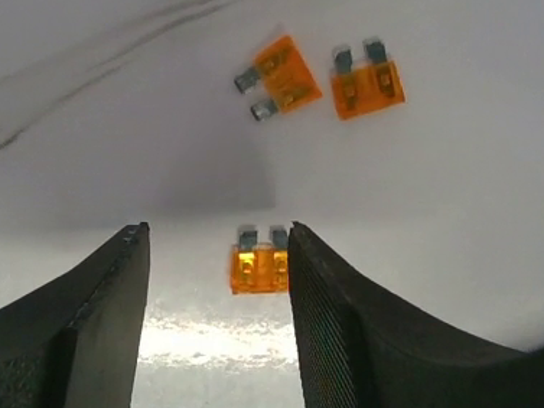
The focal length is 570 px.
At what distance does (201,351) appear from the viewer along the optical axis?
174mm

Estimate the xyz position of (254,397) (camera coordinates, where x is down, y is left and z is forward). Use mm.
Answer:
(61, 6, 182)

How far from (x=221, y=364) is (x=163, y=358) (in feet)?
0.059

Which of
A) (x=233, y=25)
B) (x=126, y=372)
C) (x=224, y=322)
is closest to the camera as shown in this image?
(x=126, y=372)

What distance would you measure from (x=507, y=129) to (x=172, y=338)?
4.60 inches

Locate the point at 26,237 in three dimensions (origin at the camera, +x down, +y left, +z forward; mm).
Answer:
(9, 68, 152)

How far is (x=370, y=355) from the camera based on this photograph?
0.072 meters

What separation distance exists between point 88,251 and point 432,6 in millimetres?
117

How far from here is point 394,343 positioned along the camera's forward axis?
0.245ft

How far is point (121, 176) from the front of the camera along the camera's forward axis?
152mm

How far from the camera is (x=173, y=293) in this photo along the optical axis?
0.166 m

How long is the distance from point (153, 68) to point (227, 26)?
2.2 centimetres

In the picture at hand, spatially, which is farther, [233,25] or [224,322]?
[224,322]

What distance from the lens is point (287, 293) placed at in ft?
0.569

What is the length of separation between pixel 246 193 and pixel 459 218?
6.6 cm

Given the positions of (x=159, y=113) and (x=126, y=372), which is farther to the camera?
(x=159, y=113)

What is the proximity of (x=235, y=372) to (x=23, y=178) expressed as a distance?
0.087 m

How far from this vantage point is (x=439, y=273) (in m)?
0.182

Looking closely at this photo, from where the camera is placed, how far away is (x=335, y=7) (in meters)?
0.150

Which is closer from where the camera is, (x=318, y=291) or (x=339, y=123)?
(x=318, y=291)

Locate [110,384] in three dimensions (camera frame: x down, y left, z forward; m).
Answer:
(0.034, 0.030, 0.106)

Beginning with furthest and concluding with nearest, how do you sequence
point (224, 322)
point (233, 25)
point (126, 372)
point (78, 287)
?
point (224, 322), point (233, 25), point (126, 372), point (78, 287)

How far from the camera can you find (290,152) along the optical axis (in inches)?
6.29
